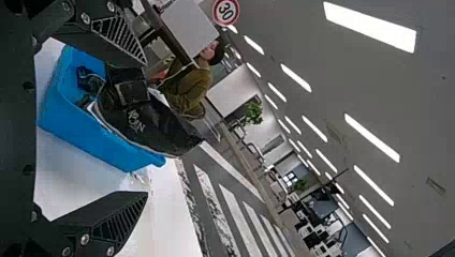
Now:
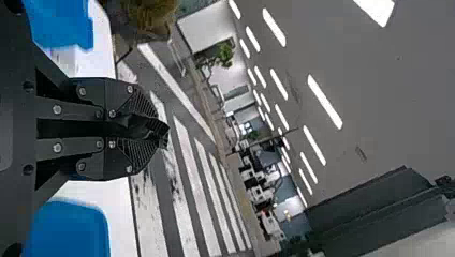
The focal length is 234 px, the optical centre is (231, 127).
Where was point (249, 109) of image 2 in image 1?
[289, 159]
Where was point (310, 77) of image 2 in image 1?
[347, 116]
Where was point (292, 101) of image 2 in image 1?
[333, 142]
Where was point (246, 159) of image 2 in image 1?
[300, 213]
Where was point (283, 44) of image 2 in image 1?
[309, 90]
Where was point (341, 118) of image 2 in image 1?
[396, 150]
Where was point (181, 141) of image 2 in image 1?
[231, 208]
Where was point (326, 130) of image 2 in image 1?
[383, 166]
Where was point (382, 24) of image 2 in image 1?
[410, 50]
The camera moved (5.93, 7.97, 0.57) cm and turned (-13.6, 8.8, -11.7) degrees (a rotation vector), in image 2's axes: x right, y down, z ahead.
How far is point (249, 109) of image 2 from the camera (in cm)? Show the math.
In image 1: (289, 159)
Lens distortion: small
Without the rotation = (289, 159) rotated by (13.6, -8.8, 11.7) degrees = (250, 110)
Shift in x = 250 - 249 = 1 px, too small to triangulate
Depth ≈ 1022.9 cm
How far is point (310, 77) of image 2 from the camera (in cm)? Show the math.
In image 1: (347, 116)
Lens distortion: small
Without the rotation = (347, 116) rotated by (13.6, -8.8, 11.7) degrees = (313, 81)
Shift in y = 81 - 77 = 4 px, too small to triangulate
Depth ≈ 475.2 cm
